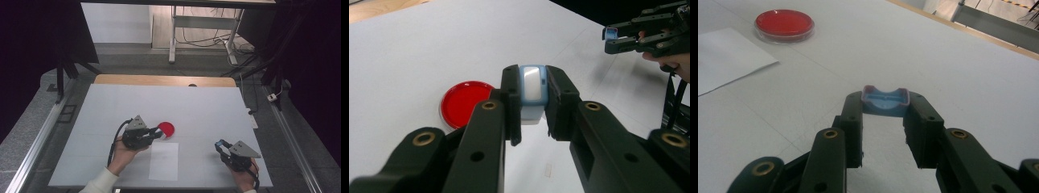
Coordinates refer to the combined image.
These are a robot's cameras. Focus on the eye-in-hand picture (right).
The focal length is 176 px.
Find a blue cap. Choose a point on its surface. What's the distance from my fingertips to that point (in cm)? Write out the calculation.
Where the fingertips would meet: pixel (881, 106), depth ≈ 11.2 cm
Blue cap: pixel (885, 101), depth ≈ 8.4 cm
Ahead = object depth - fingertip depth = 8.4 - 11.2 = -2.8 cm
Right of the fingertips ≈ -0.1 cm
Down from the fingertips ≈ -0.4 cm
Total distance = √(ahead² + right² + down²) = √((-2.8)² + (-0.1)² + (-0.4)²) = 2.8 cm
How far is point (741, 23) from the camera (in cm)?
25.5
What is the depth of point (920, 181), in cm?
14.1
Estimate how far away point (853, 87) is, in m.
0.202
